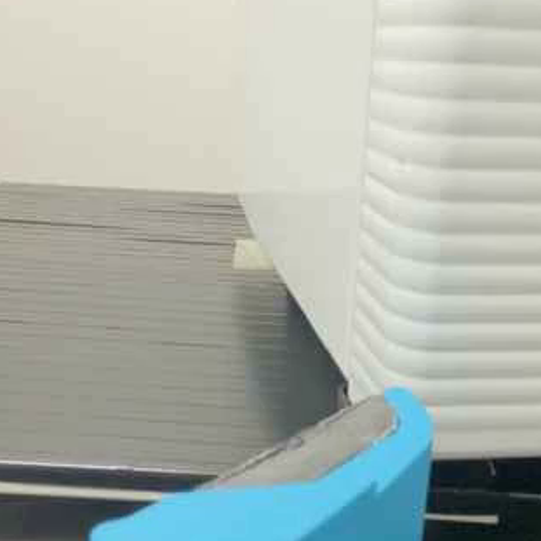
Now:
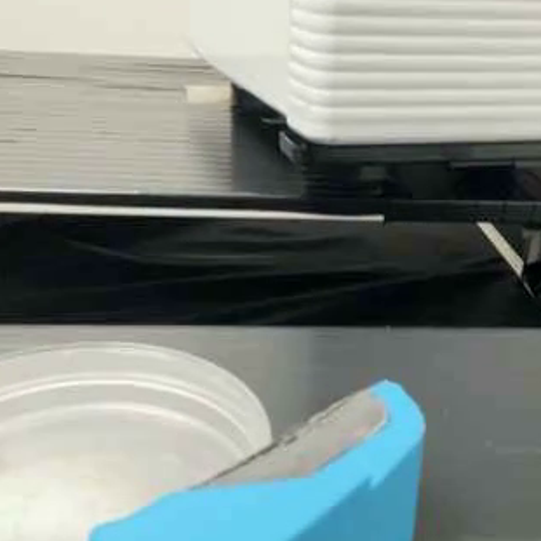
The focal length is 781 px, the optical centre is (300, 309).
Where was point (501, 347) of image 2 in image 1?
out of view
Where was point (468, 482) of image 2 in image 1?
out of view
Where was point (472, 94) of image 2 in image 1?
out of view
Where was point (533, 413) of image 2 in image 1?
out of view
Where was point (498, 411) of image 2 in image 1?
out of view
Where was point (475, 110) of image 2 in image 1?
out of view
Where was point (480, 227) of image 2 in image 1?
out of view
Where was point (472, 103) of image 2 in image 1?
out of view
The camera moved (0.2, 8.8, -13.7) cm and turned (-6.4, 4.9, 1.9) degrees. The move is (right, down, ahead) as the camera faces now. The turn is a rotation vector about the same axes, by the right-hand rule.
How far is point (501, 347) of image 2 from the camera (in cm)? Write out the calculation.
In image 1: out of view, so can't triangulate
Depth: about 26.9 cm
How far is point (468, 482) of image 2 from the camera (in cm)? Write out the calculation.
In image 1: out of view, so can't triangulate
Depth: about 19.8 cm
